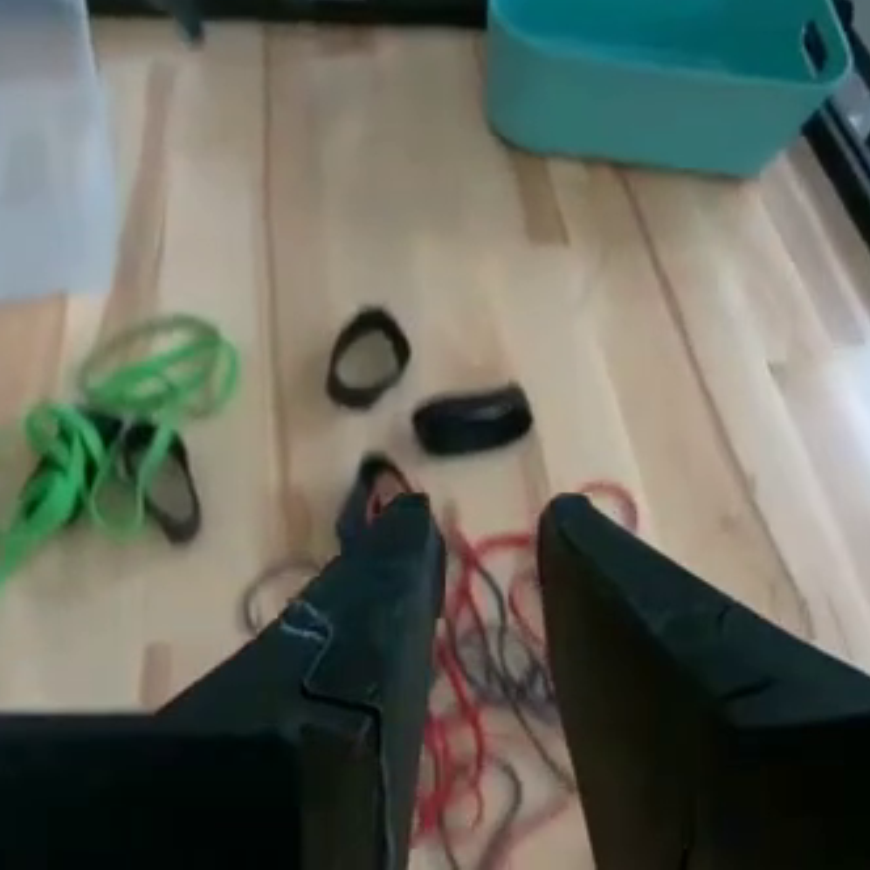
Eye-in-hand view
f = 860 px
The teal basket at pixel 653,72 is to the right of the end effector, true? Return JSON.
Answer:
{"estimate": true}
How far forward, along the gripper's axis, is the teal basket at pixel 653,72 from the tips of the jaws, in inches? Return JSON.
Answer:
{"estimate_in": 14.9}
